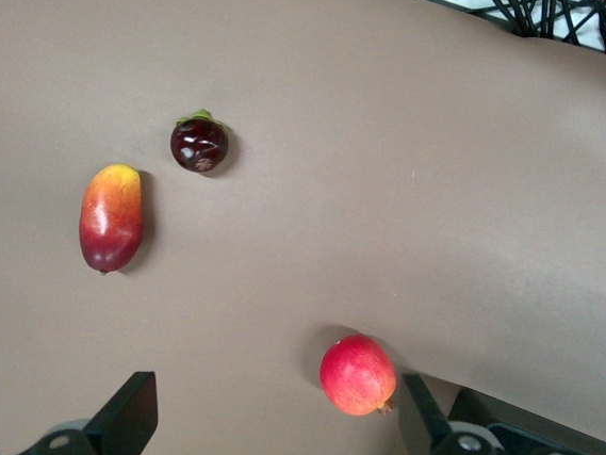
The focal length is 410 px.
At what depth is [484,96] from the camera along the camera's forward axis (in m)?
0.449

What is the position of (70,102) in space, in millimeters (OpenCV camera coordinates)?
(-280, -150, 499)

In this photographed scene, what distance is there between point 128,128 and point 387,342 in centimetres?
39.3

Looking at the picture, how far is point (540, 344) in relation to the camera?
44.8 cm

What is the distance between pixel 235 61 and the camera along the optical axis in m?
0.477

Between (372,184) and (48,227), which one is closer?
(372,184)

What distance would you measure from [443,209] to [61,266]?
1.514ft

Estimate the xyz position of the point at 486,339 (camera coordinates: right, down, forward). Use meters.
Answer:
(0.204, 0.125, 0.454)

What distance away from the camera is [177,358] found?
49.2 centimetres

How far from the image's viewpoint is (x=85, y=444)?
0.335 feet

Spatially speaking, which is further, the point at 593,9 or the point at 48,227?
the point at 48,227

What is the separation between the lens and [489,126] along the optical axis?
0.449m

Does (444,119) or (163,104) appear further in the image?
(163,104)

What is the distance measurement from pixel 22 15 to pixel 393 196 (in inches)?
19.43

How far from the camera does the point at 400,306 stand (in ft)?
1.519

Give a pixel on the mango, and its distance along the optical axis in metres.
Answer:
[111, 216], 0.442 metres

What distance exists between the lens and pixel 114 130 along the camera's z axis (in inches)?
19.46

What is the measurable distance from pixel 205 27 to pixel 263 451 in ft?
1.648
